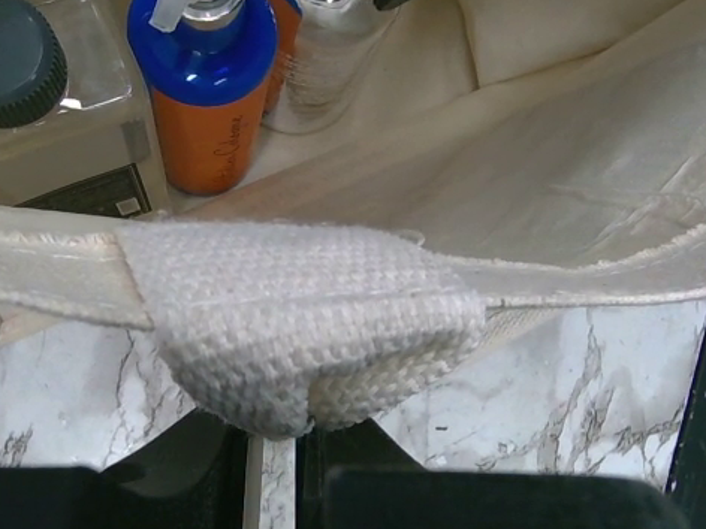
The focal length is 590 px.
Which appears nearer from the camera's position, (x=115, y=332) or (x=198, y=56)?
(x=198, y=56)

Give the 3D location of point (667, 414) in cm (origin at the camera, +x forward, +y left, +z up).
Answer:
(39.5, -20.8, -10.0)

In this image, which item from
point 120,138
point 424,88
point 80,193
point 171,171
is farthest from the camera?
point 424,88

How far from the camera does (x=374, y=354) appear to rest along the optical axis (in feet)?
0.232

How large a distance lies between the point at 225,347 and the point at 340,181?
0.944 ft

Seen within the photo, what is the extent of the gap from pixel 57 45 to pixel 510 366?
306 millimetres

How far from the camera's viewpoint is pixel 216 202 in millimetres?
334

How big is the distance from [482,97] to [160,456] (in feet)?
1.114

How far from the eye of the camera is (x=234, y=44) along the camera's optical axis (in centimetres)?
21.1

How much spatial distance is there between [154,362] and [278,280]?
0.274 metres

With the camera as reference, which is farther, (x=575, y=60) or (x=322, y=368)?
(x=575, y=60)

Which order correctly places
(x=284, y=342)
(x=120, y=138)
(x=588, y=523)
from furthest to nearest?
(x=120, y=138) → (x=284, y=342) → (x=588, y=523)

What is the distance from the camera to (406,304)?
0.072 m

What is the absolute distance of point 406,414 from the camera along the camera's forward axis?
1.151 ft

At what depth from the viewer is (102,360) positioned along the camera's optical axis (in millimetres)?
313

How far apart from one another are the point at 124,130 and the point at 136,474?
0.150 metres

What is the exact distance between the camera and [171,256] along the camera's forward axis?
72 mm

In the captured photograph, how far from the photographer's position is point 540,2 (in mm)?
315

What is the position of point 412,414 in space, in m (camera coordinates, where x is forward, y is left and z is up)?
(0.352, -0.035, -0.090)

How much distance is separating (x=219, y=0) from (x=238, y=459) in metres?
0.161

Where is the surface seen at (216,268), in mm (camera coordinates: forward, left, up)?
(71, 17, 0)

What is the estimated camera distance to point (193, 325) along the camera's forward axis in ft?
0.216
